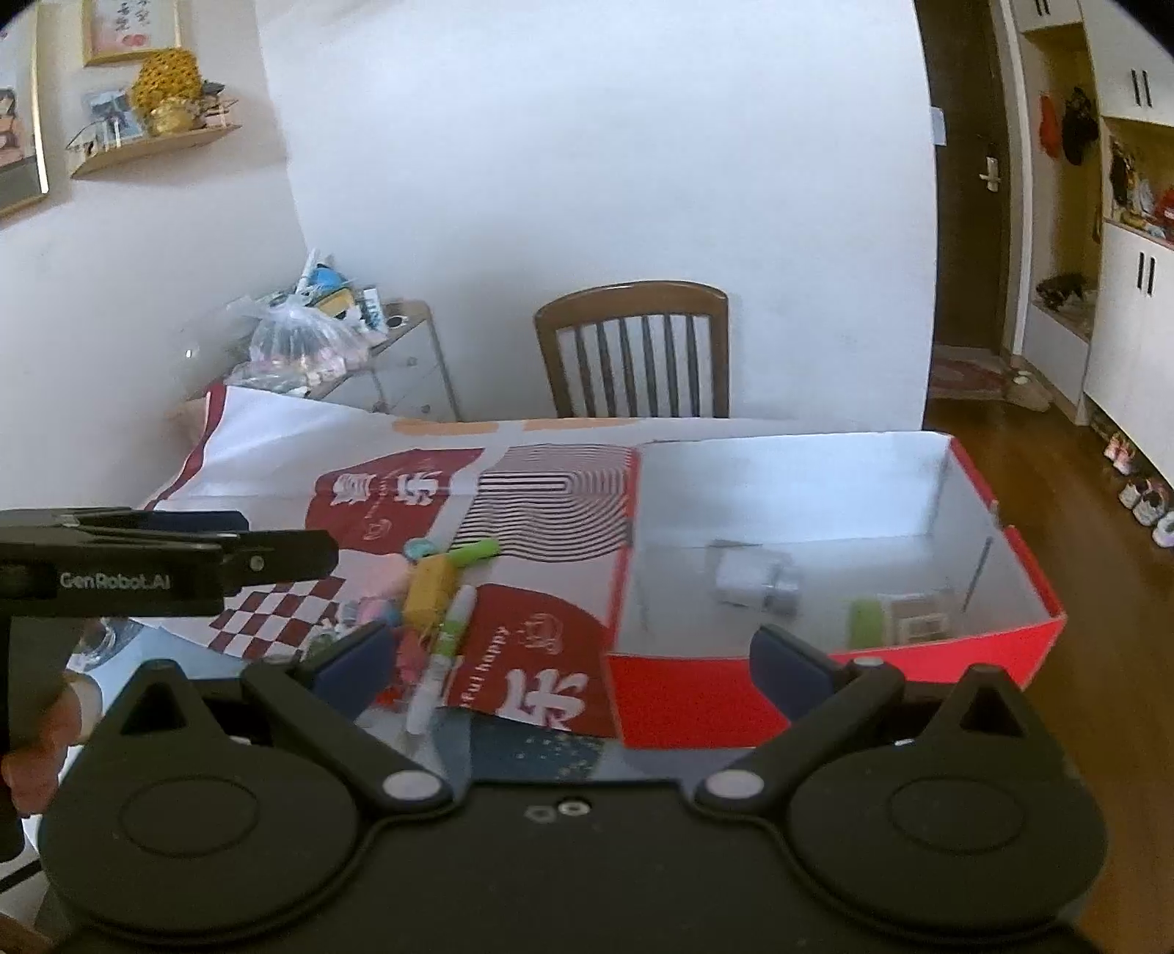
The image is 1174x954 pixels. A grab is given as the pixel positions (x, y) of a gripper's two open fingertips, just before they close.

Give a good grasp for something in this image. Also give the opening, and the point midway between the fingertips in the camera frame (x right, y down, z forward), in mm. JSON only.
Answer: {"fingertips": [[705, 593], [803, 589]], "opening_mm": 82, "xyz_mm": [145, 72, 419]}

